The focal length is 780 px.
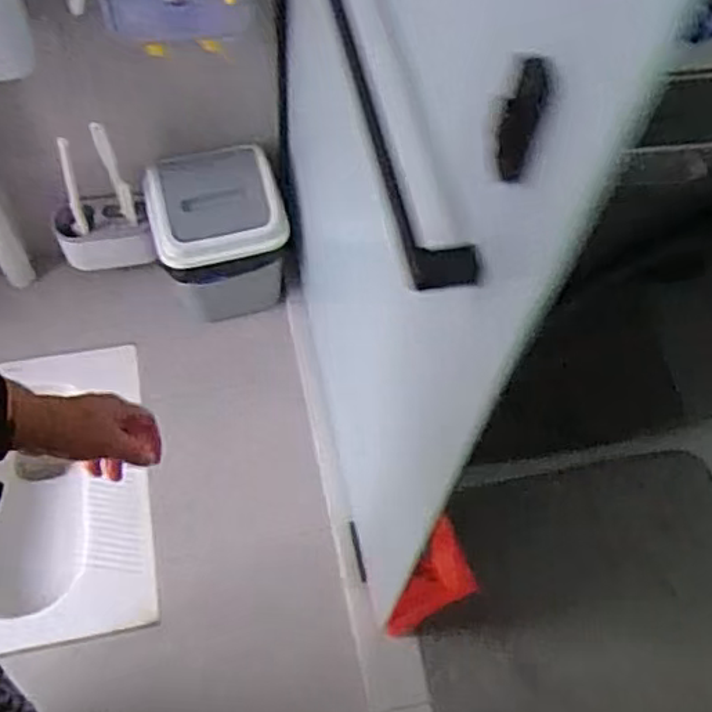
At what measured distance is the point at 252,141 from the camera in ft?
4.185

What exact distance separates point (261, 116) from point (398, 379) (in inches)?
18.48

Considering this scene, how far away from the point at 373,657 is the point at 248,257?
0.649 metres

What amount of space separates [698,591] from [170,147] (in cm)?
110.4

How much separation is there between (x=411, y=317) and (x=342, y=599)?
1.502 ft

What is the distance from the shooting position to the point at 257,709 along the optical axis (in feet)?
3.828

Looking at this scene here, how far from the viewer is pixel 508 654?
117.9 cm

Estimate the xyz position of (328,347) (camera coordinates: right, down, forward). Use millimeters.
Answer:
(-47, -14, 1338)

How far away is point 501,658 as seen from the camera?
1174mm

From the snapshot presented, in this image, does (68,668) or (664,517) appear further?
(664,517)

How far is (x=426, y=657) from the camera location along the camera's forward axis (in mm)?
1162

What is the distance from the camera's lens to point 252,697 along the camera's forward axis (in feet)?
3.842

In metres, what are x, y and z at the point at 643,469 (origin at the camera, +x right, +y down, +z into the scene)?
(0.502, 0.198, 1.364)

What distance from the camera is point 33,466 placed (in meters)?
1.452

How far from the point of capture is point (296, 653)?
3.893 ft

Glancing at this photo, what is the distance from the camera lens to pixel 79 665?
1.157m

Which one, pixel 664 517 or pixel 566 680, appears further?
pixel 664 517

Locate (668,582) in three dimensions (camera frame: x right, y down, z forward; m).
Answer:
(0.501, 0.363, 1.250)

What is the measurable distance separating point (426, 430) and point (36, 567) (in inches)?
29.17

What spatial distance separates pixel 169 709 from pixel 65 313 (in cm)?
69.9

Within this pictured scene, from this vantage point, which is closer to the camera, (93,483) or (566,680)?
(566,680)
